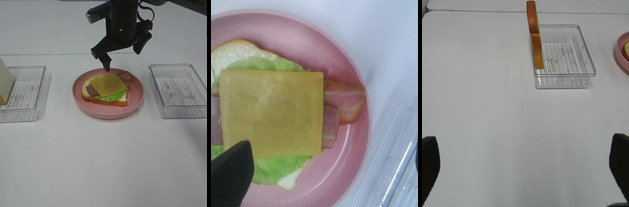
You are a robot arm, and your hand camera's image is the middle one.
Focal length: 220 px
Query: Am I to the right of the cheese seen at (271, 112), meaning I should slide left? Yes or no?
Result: Yes
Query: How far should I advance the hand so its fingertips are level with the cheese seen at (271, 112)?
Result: 0.071 metres forward.
